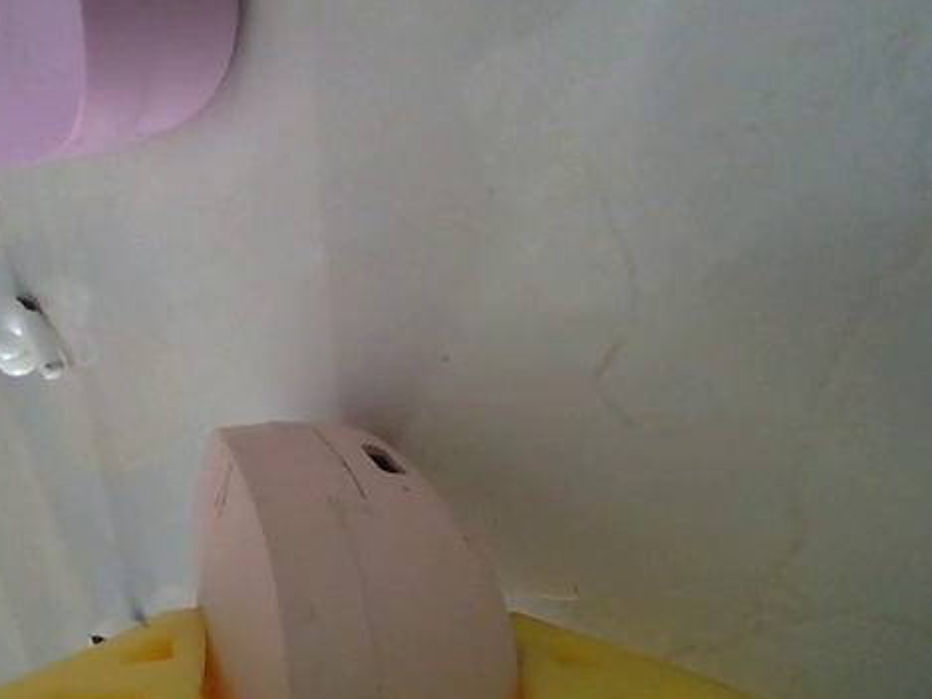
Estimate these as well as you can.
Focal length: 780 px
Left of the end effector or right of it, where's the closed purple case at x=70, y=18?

From what I can see, left.

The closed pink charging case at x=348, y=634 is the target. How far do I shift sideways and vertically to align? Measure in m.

That's 0.002 m left and 0.021 m up.

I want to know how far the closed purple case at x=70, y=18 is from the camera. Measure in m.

The depth is 0.083 m.

